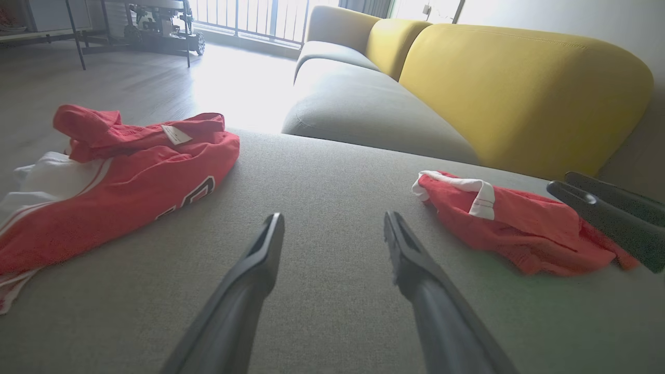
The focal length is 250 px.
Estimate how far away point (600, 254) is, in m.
0.27
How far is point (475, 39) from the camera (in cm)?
87.3
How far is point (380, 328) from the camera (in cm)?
19.1
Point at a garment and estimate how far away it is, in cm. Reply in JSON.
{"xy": [95, 192], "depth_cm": 21.4}
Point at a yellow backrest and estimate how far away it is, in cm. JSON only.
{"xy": [541, 94], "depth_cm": 59.6}
